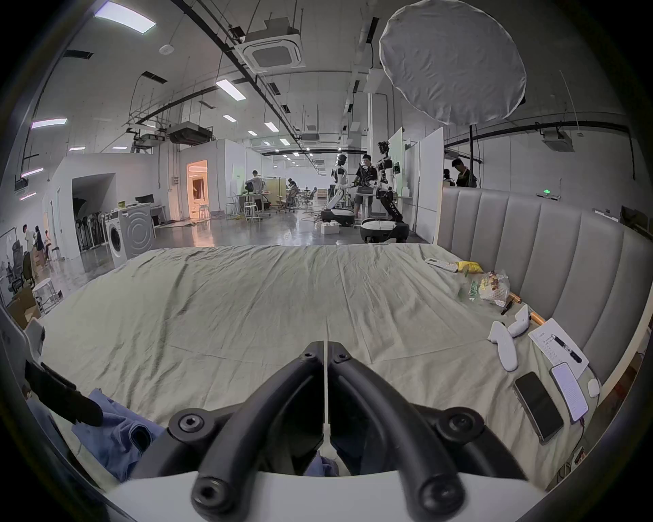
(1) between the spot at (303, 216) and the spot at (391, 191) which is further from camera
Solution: The spot at (303, 216).
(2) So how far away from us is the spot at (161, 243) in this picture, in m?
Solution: 3.30 m.
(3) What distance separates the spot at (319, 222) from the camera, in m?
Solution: 4.48 m.
